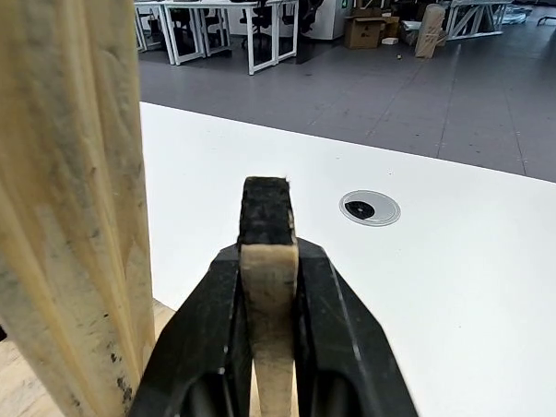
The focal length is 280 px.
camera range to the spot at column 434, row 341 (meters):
0.193
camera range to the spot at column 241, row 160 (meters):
0.391
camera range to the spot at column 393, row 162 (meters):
0.363
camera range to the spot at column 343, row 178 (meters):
0.344
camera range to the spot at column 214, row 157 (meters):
0.401
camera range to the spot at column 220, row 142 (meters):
0.433
